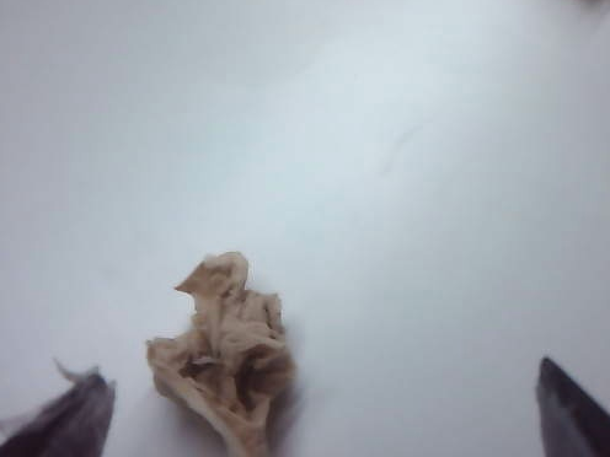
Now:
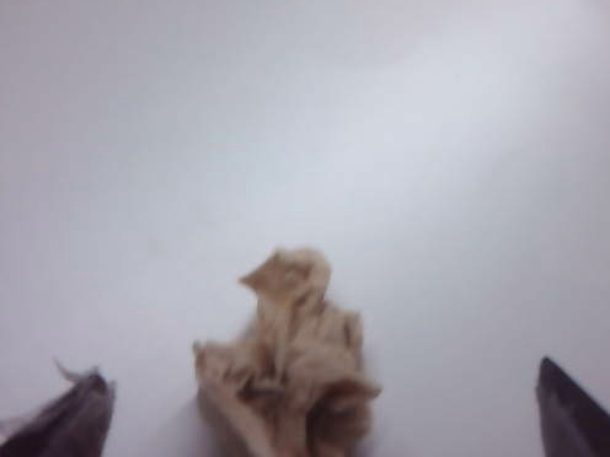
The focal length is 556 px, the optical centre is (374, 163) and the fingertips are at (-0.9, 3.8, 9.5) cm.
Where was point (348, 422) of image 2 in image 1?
[271, 375]
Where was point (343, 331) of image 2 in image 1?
[263, 310]
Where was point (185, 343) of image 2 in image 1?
[139, 340]
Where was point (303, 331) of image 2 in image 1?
[228, 316]
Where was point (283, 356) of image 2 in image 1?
[216, 337]
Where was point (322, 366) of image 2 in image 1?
[242, 339]
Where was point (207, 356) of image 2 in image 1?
[155, 349]
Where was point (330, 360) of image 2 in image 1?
[247, 333]
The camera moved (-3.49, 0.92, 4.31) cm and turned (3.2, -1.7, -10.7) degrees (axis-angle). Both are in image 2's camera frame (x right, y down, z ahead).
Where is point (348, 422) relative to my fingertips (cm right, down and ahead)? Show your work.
Match in image 1: (271, 375)
Lens distortion: small
Corrected for the turn = (271, 375) rotated by (-3.2, 1.7, 10.7) degrees = (245, 388)
Parallax in x = 245 − 348 = -103 px
Pixels from centre = 245 − 374 = -129 px
Depth = (focal length × move right − pixels from centre × move ahead) ÷ parallax = (556 × (-3.49) − (-129) × 4.31) ÷ (-103) = (-1940.44 − (-555.99)) ÷ (-103) = -1384.45 ÷ (-103) = 13.4 cm
Right of the camera = (x − centre x) × depth ÷ focal length = (348 − 374) × 13.4 ÷ 556 = -0.6 cm
Down from the camera = (y − centre y) × depth ÷ focal length = (422 − 163) × 13.4 ÷ 556 = 6.2 cm
From the fingertips = (right, down, depth) − fingertips = (-0.6, 6.2, 13.4) − (-0.9, 3.8, 9.5) = (0.3, 2.4, 3.9) cm
Between the fingers? no
